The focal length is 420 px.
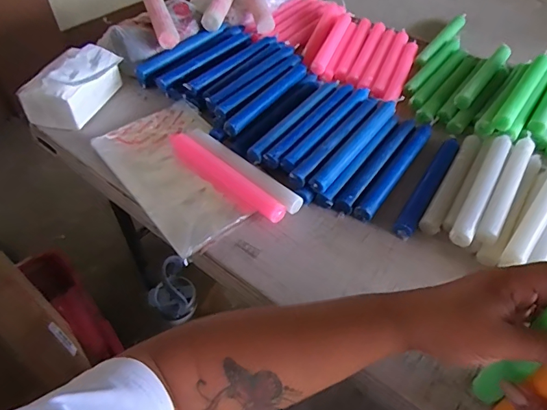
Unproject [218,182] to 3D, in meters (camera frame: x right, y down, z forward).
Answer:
(-0.070, -0.029, 0.540)

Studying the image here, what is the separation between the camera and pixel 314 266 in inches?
18.67

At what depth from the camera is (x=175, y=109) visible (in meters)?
0.636

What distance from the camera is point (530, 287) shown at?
28.7 centimetres

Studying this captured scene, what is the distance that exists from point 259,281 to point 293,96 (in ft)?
0.982

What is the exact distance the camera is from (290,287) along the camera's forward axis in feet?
1.512

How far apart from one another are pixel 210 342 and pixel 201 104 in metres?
0.419

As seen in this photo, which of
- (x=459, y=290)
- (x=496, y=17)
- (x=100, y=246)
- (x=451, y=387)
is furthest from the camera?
(x=100, y=246)

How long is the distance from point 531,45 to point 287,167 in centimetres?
58.3

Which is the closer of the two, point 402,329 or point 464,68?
point 402,329

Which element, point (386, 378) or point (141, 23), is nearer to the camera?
point (386, 378)

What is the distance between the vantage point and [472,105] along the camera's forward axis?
0.625m

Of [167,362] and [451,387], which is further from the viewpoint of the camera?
[451,387]

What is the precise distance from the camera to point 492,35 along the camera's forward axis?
814 millimetres

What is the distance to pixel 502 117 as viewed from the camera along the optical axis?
56.1cm

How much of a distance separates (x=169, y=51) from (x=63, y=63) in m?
0.166

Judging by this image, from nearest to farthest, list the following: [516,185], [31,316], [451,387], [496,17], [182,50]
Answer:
1. [451,387]
2. [516,185]
3. [182,50]
4. [31,316]
5. [496,17]

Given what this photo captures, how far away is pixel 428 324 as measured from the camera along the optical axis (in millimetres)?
297

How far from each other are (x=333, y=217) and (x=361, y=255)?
6.0 centimetres

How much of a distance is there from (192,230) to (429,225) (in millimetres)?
275

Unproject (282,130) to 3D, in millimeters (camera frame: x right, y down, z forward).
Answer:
(12, -100, 563)

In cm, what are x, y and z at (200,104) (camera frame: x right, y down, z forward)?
(-11.4, -15.5, 64.8)

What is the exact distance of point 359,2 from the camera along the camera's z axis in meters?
0.910
